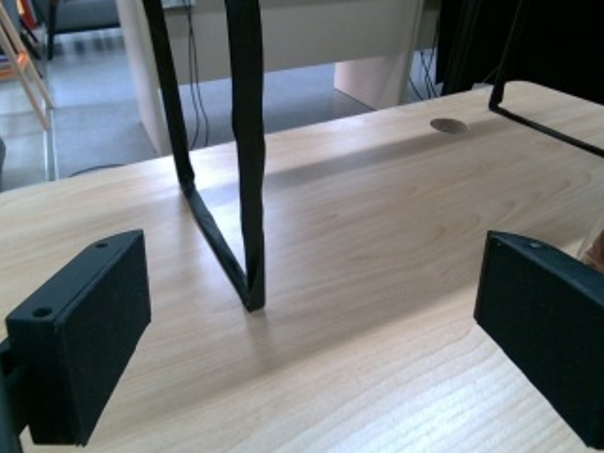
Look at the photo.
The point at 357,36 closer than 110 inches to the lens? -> yep
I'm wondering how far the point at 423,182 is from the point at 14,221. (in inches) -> 17.0
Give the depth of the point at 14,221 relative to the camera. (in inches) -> 15.5
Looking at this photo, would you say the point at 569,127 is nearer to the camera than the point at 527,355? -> nope
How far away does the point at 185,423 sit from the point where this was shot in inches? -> 9.5
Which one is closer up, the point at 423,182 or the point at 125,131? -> point at 423,182
